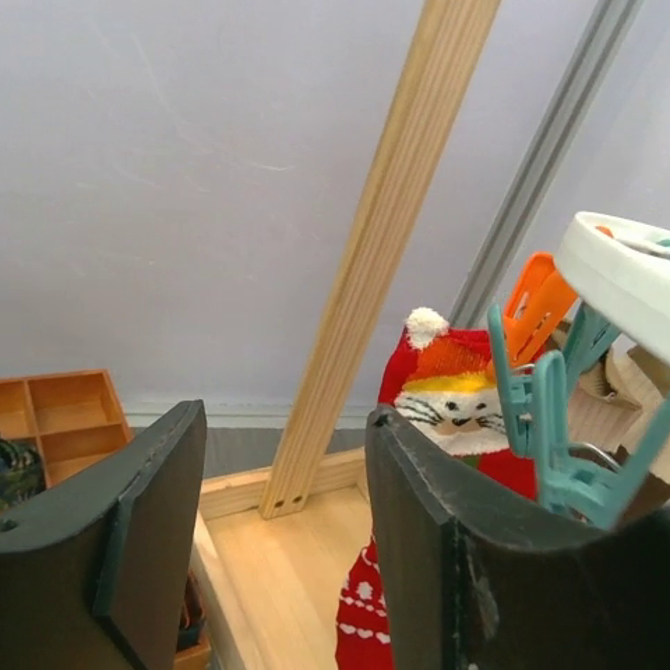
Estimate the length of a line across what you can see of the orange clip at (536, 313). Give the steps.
True size: about 2.2 cm
Endpoints: (511, 297), (556, 327)
Size in the image = sqrt((556 - 511)^2 + (327 - 297)^2) = 54 px
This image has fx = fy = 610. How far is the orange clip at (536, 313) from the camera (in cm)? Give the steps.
Distance = focal length * true size / size in the image = 610 * 2.2 / 54 = 24.9 cm
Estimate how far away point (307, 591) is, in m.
0.574
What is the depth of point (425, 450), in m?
0.111
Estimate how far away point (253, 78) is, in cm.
58.2
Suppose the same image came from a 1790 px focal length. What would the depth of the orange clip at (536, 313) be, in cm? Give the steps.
Distance = focal length * true size / size in the image = 1790 * 2.2 / 54 = 72.9 cm
